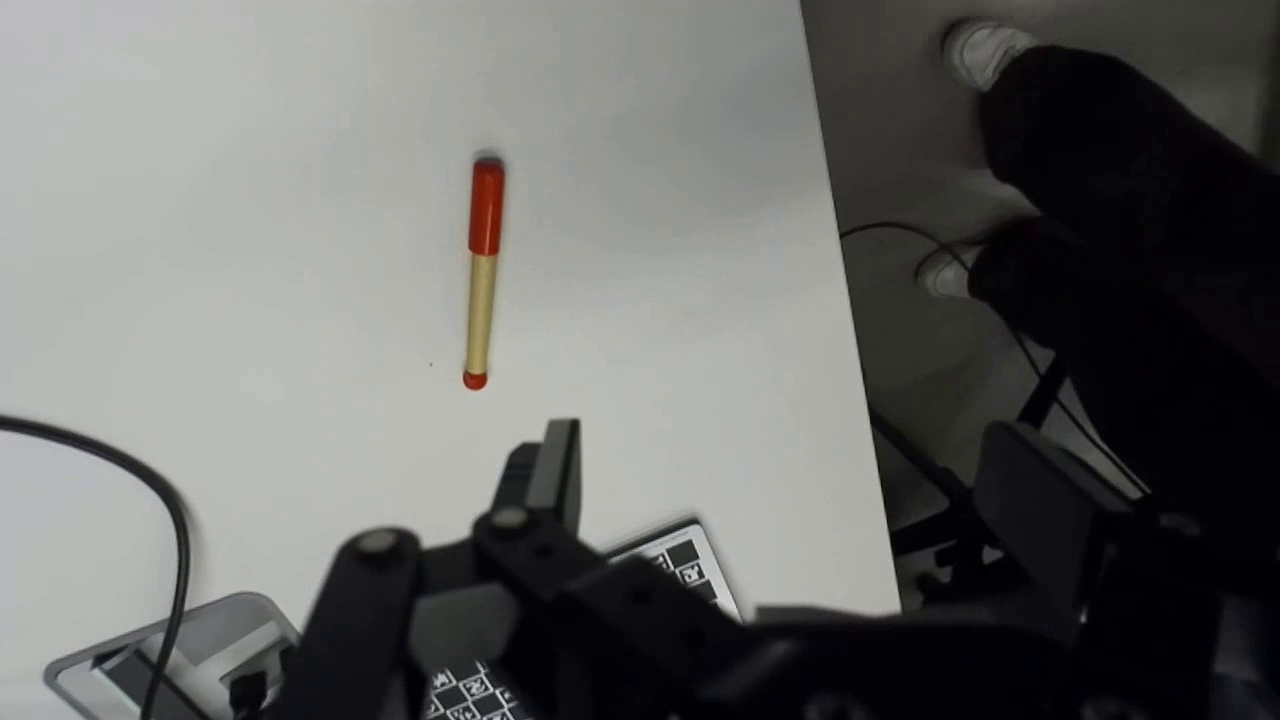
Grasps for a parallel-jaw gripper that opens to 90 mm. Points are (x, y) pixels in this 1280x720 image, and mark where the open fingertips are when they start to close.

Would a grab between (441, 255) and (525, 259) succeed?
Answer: Yes

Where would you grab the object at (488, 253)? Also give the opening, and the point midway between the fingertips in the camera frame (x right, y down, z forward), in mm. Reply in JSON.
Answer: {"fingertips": [[450, 280], [514, 284]], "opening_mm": 34, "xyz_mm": [-85, -42, 400]}

